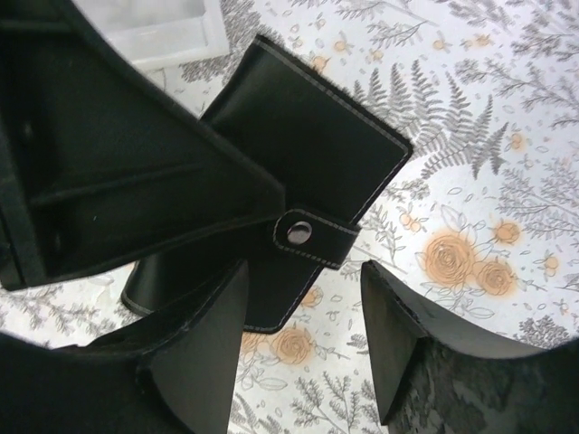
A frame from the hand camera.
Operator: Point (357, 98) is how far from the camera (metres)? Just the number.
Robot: 0.327
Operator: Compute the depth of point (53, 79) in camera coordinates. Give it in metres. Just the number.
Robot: 0.096
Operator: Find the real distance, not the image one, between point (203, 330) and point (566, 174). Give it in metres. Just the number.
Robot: 0.357
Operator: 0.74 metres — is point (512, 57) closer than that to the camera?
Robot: yes
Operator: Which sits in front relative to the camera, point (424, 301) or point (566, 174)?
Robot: point (424, 301)
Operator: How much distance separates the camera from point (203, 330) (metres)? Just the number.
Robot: 0.088
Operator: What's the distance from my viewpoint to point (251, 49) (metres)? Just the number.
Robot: 0.124
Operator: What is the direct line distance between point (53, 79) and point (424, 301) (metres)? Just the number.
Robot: 0.107
